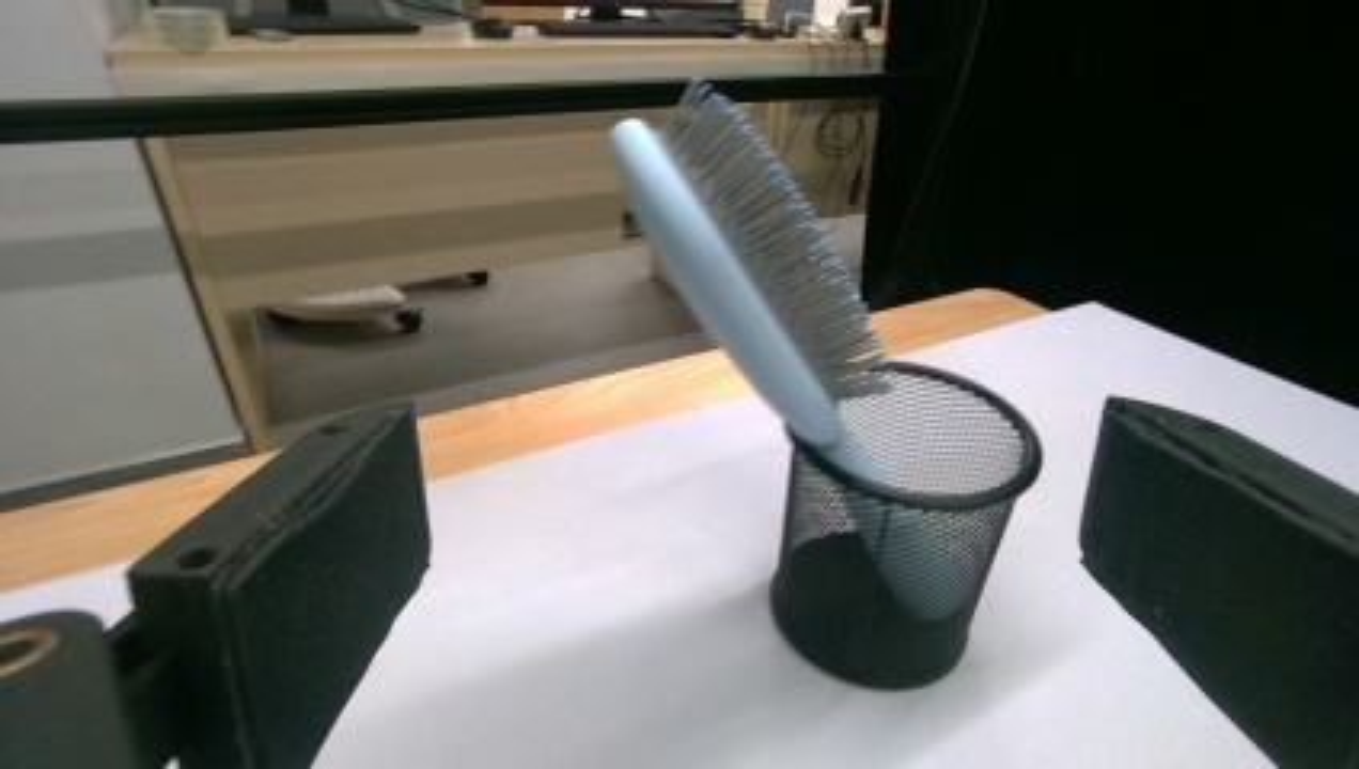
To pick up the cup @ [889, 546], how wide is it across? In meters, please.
0.077m.
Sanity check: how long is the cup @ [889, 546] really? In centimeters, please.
12.5cm.
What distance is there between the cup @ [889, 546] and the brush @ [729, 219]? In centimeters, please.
12.3cm.
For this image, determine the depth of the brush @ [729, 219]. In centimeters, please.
18.2cm.
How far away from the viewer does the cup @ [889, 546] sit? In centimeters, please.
23.2cm.
